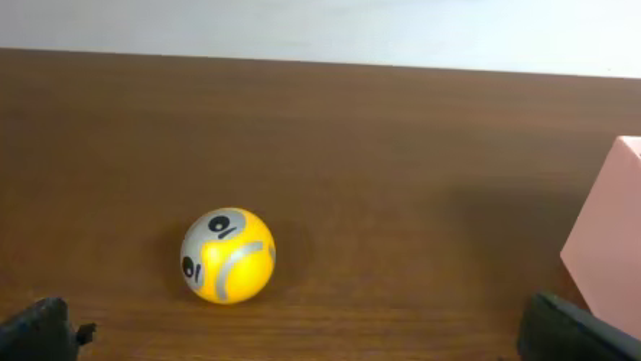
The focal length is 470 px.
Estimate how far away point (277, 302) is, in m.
0.301
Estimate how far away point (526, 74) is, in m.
0.613
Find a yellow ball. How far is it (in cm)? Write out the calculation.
Location: (228, 246)
Endpoints: (228, 208), (228, 303)
Span in the image = 303 - 208 = 95 px
True span: about 5.6 cm
Depth = focal length * true span / span in the image = 470 * 5.6 / 95 = 27.7 cm
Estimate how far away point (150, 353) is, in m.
0.268
